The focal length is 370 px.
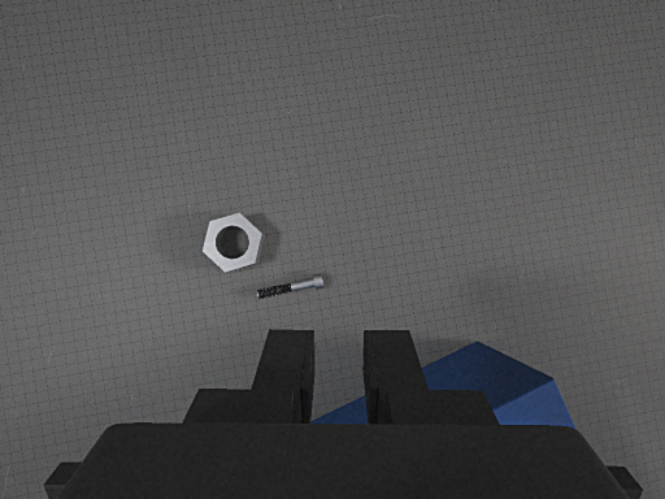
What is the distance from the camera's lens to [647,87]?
316 mm

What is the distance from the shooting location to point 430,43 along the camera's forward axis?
0.305m

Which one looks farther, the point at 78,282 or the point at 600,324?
the point at 600,324

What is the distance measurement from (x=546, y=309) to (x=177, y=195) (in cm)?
31.1

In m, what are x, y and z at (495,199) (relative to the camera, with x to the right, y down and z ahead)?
(0.134, -0.041, 0.305)

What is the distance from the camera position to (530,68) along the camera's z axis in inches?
12.20

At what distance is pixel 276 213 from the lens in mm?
293

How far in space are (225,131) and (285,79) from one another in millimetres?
63

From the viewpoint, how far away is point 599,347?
0.308 metres

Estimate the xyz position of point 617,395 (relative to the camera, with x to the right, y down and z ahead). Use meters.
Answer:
(0.236, 0.121, 0.308)

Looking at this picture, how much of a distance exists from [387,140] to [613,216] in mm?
201

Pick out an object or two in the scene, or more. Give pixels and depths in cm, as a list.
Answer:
- bolt (292, 286): 28.3 cm
- nut (218, 234): 27.4 cm

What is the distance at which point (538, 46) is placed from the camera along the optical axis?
0.311 m

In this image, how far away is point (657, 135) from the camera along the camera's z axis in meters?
0.316

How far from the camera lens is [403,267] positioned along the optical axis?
299 mm

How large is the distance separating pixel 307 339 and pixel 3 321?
0.946 ft

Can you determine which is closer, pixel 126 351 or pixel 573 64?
pixel 126 351
